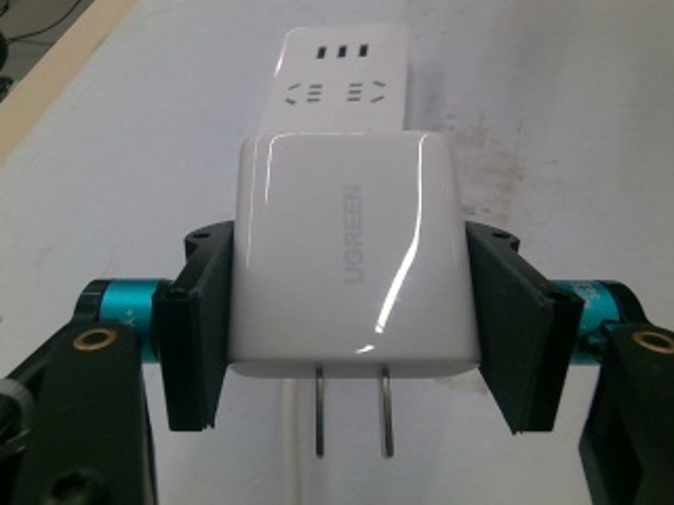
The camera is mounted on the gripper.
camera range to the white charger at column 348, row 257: 8.5 centimetres.
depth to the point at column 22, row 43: 178.1 centimetres.
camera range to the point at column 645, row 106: 28.5 centimetres.
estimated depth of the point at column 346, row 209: 8.8 centimetres.
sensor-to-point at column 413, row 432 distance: 20.2 centimetres.
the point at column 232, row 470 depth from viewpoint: 20.1 centimetres.
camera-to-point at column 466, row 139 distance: 28.7 centimetres.
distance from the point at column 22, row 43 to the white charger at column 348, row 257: 230.4 centimetres.
